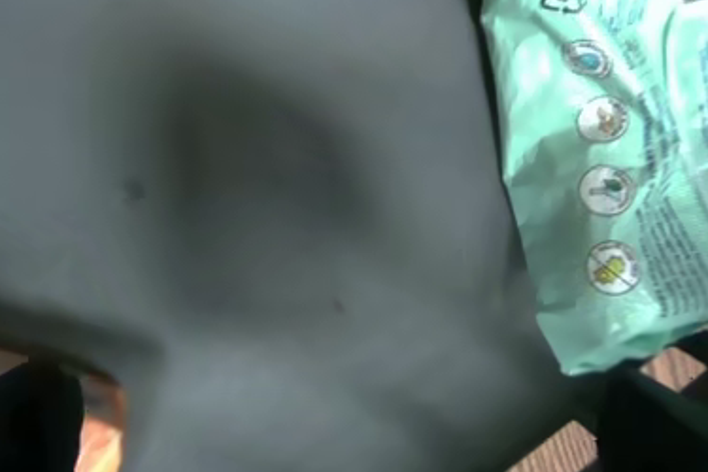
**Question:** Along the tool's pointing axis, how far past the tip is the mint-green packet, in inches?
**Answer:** I'd say 2.8in.

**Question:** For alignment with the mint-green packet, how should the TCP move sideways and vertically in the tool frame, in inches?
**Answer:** It needs 3.0in right and 0.7in up.

